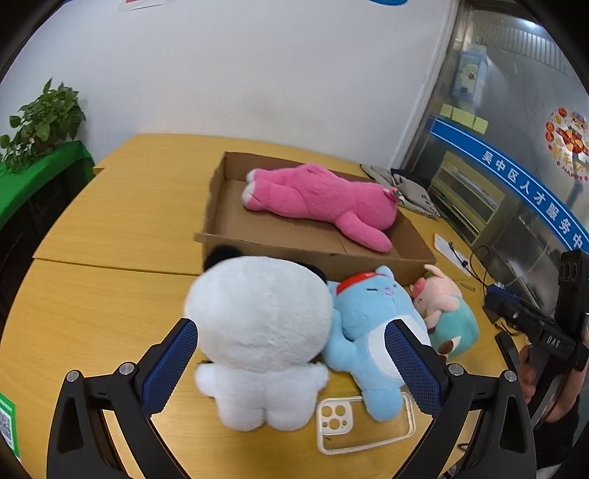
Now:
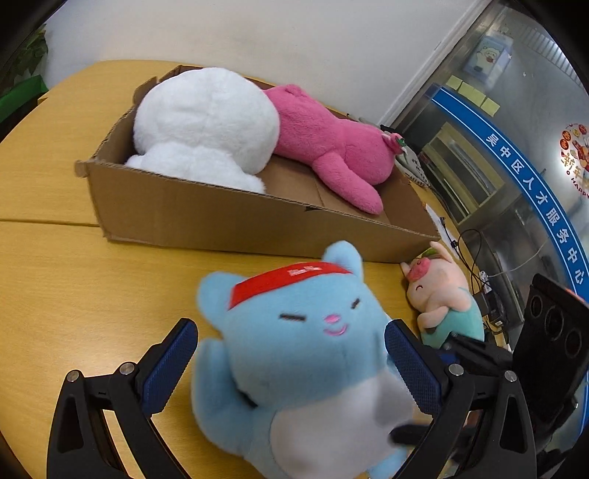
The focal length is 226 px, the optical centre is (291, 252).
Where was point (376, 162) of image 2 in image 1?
[382, 212]
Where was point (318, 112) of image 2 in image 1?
[334, 184]
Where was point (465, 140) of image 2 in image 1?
[465, 164]
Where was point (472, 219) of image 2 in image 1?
[482, 236]
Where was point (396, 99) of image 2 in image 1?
[401, 141]
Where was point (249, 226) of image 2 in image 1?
hidden
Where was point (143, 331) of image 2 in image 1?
hidden
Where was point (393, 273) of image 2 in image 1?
hidden
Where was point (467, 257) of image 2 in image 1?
[479, 271]
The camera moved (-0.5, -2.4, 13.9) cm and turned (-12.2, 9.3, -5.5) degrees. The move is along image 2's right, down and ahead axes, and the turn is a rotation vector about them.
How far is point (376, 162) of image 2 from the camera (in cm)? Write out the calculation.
Same point in image 1: (382, 212)
Lens distortion: too large to triangulate
Estimated depth: about 34.1 cm
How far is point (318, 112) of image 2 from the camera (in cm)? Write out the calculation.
Same point in image 1: (334, 184)
Lens distortion: too large to triangulate
Estimated depth: about 28.9 cm
